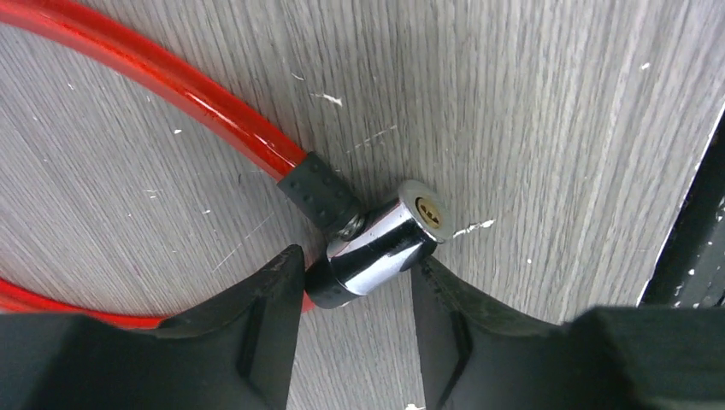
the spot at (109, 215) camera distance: 16 centimeters
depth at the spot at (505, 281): 15 centimeters
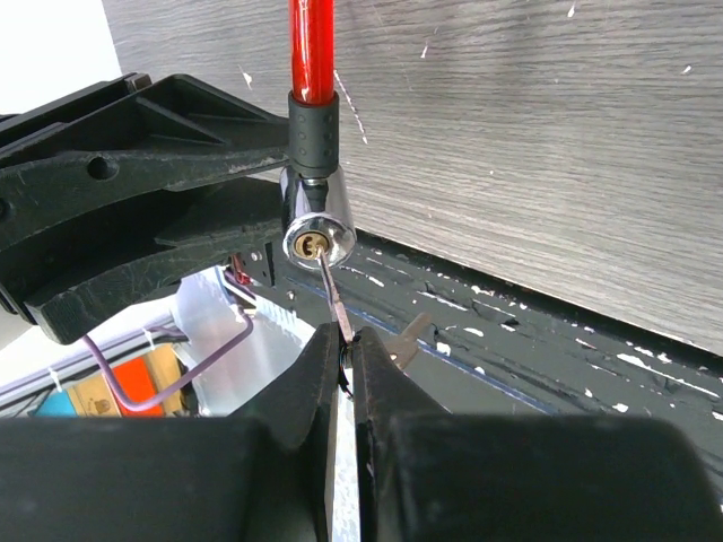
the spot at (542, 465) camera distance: 3 centimeters
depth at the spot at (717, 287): 19 centimeters
